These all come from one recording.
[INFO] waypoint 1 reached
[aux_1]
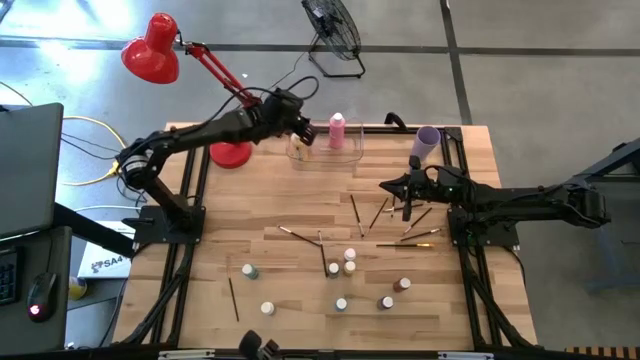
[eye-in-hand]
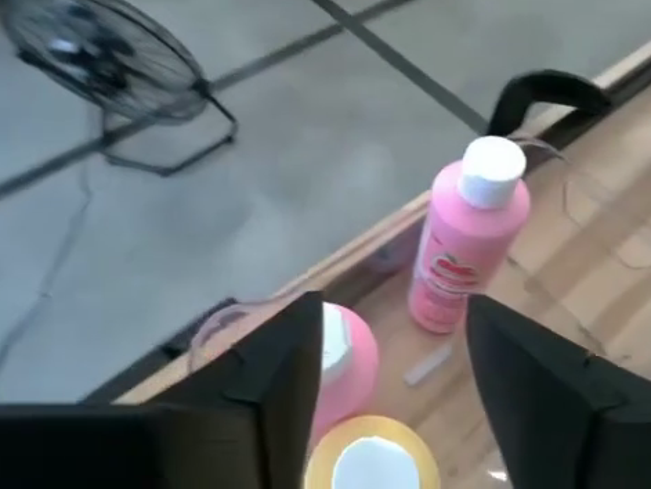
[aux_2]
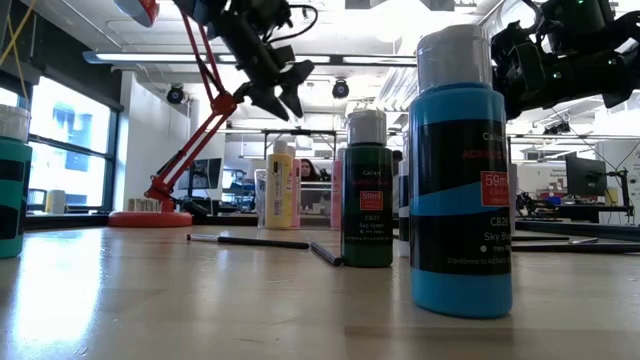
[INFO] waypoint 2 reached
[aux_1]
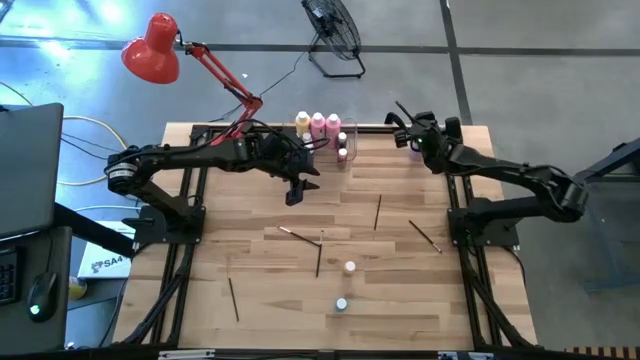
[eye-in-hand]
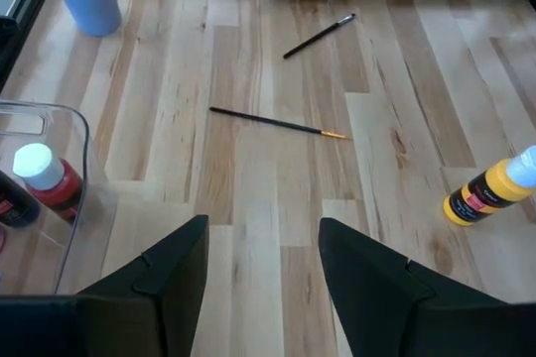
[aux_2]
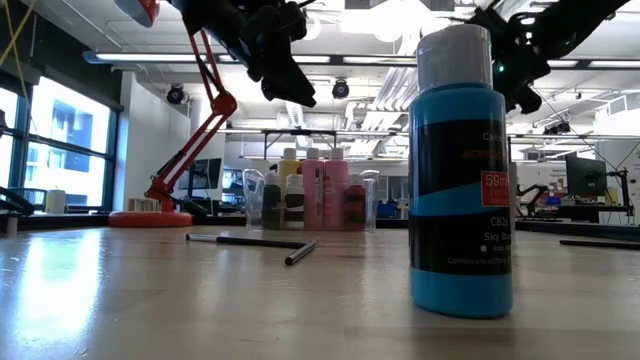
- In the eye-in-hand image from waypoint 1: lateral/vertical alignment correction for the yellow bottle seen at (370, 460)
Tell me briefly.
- 0.005 metres to the left and 0.055 metres down, roughly.
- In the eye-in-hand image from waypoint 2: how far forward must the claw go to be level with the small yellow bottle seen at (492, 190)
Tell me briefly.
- About 0.150 metres, forward only.
